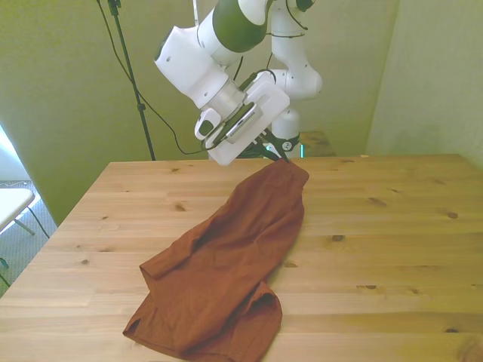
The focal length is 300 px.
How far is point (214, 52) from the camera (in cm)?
55.5
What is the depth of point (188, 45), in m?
0.519
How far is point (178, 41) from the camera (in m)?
0.513
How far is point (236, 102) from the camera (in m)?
0.563
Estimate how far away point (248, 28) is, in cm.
50.1
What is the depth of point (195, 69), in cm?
52.5
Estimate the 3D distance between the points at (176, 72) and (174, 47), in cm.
4.1
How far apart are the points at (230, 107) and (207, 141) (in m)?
0.086
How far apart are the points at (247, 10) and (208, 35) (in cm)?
8.4
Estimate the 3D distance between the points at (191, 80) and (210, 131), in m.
0.103
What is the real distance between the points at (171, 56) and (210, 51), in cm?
8.2
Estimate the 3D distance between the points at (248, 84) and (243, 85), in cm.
1.1
